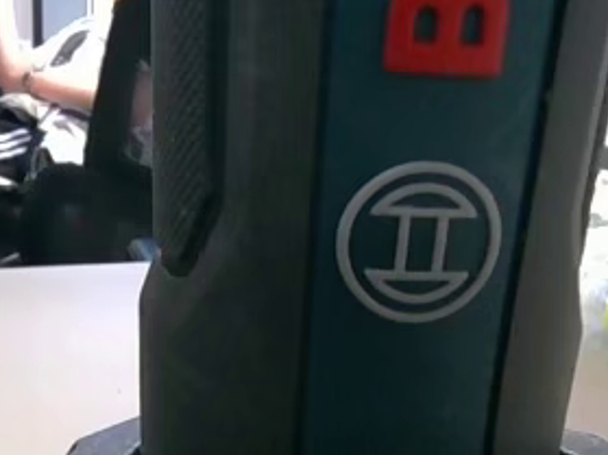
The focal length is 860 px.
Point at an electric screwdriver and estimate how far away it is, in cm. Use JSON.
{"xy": [388, 66], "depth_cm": 5.7}
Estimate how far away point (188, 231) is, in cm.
6.4
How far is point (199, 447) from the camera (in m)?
0.069
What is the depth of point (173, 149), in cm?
6.4
